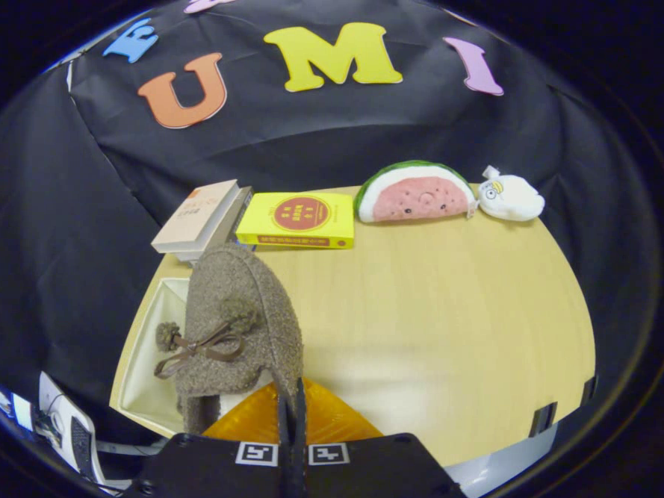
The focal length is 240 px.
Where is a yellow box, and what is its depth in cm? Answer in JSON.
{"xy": [290, 219], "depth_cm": 55.9}
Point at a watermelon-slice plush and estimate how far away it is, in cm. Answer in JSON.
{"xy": [416, 189], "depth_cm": 46.8}
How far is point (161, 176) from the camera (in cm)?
79.0
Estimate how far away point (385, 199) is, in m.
0.502
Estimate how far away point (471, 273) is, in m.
0.414
